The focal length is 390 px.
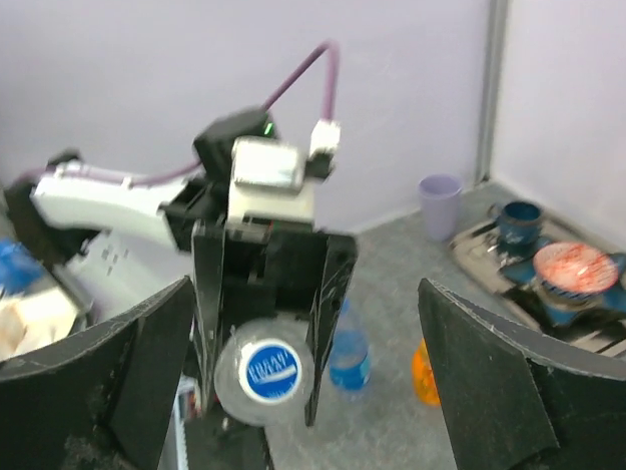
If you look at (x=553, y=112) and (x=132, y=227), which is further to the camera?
(x=553, y=112)

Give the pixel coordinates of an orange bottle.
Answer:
[426, 374]

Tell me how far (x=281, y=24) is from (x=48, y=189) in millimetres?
481

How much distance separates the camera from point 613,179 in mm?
711

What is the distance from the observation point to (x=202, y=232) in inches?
9.85

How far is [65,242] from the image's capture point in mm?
471

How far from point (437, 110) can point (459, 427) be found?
893 millimetres

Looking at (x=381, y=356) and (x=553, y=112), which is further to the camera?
(x=553, y=112)

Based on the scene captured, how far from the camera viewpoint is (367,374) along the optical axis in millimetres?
571

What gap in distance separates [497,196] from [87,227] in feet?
2.83

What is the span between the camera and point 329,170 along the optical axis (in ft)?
0.79

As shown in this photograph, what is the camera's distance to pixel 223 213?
358 mm

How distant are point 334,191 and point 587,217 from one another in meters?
0.53

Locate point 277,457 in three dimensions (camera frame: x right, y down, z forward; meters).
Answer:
(-0.051, 0.324, 0.568)

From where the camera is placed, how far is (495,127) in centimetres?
95.0

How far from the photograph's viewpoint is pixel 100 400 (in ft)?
0.27

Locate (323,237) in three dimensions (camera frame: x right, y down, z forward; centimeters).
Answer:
(0.7, 0.1, 26.9)

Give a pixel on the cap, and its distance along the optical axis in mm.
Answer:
(268,371), 188 mm

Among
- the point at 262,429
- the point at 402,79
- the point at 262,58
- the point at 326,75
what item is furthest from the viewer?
the point at 402,79
